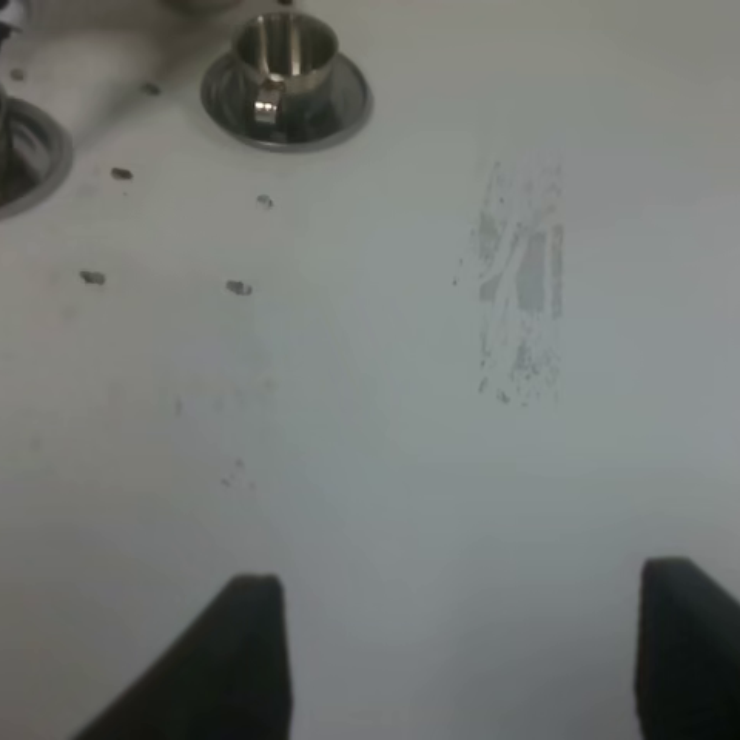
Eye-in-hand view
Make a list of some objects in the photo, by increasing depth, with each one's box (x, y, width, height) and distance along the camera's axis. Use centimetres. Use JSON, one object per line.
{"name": "metal saucer", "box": [202, 54, 171, 97], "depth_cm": 56.1}
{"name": "metal cup", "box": [233, 11, 106, 117], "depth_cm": 56.5}

